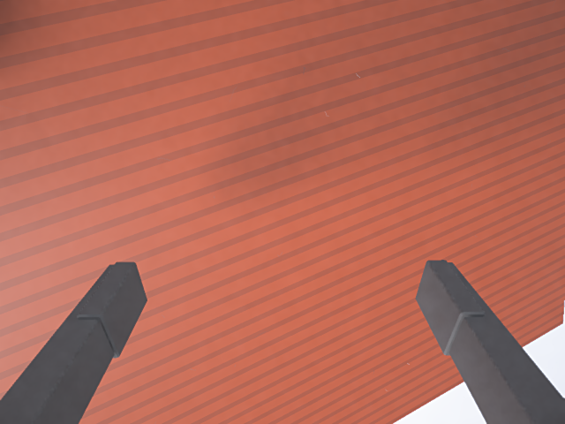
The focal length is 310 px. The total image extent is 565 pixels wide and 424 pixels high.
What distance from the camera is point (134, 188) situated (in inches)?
5.81

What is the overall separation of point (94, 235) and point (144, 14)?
10.2cm

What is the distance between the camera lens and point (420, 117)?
18.6 centimetres

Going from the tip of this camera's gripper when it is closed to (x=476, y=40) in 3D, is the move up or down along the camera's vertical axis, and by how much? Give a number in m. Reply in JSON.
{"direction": "up", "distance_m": 0.129}

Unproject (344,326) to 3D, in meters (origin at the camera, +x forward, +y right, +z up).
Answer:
(0.212, 0.043, -0.079)

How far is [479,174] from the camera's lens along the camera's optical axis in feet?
0.699

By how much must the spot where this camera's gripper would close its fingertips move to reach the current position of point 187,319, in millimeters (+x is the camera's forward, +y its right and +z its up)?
(61, -54, -36)

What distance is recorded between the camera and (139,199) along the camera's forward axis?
149 millimetres

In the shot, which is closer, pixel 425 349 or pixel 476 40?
pixel 476 40

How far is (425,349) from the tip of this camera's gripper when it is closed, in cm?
19.4

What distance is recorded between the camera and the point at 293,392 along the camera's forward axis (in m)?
0.213

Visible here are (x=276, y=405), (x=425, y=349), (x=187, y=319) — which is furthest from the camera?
(x=425, y=349)

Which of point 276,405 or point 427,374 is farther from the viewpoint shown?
point 427,374

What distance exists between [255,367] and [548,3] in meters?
0.298

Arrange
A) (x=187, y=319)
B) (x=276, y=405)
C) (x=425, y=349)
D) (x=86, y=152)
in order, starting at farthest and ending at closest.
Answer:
(x=425, y=349) > (x=276, y=405) > (x=187, y=319) > (x=86, y=152)

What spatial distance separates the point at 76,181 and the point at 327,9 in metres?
0.146

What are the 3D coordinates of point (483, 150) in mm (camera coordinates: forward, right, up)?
(208, 137, 42)

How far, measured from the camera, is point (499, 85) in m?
0.198

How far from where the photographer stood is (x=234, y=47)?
0.145 m

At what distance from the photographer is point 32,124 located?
129 millimetres

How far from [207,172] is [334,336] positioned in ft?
0.460

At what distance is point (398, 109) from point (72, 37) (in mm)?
165

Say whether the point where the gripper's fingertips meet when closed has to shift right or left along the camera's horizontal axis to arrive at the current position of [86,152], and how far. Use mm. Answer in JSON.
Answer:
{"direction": "left", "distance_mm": 88}

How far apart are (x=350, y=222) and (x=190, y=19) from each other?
0.136m

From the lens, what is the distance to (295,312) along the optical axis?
19.6 cm

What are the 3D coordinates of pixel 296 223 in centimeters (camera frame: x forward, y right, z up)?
(17.9, 0.8, -0.7)

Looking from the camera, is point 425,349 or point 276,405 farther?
point 425,349
